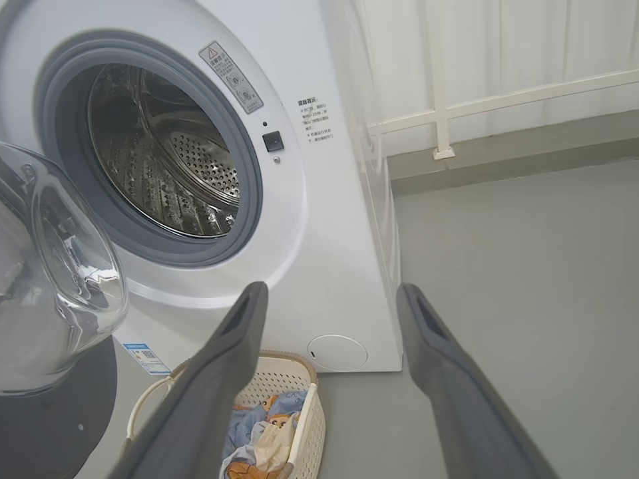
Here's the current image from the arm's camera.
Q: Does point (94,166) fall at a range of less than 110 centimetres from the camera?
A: yes
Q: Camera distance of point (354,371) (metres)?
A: Depth: 0.634 metres.
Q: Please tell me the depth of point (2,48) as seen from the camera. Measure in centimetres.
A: 41.0 centimetres.
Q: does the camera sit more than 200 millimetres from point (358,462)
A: yes
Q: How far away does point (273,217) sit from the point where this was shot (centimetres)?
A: The depth is 47.3 centimetres.
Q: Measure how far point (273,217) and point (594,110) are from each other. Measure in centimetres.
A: The distance is about 131.4 centimetres.
